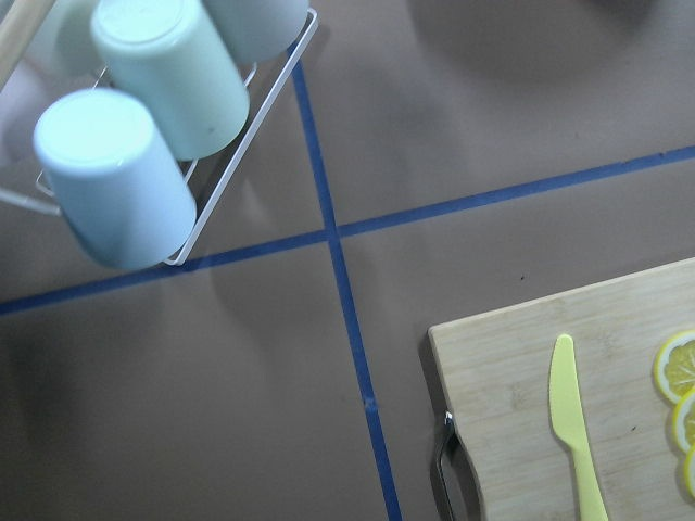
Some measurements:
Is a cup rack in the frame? Yep.
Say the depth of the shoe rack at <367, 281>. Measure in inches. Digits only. Shoe rack not visible.
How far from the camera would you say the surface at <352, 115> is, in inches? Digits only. 15.9
